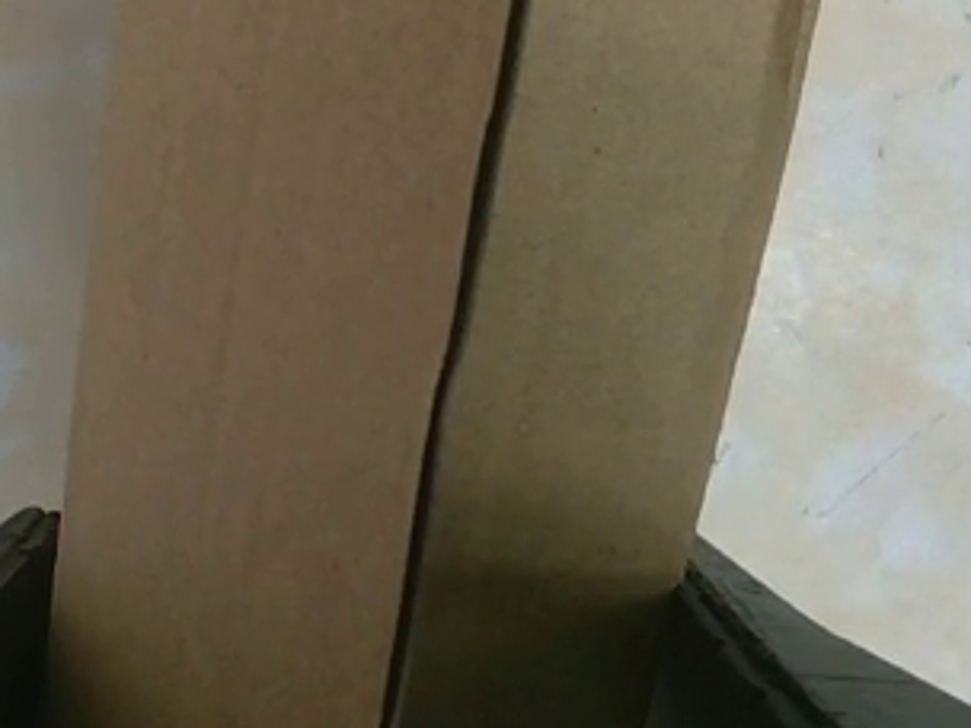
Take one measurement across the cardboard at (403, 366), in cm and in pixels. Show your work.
Actual size ~ 5.2 cm
Edge pixels: (86, 333), (724, 401)
Size in pixels = sqrt((724 - 86)**2 + (401 - 333)**2) = 642 px
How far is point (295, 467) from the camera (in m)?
0.099
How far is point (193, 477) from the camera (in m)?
0.104
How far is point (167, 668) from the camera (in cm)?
10.7
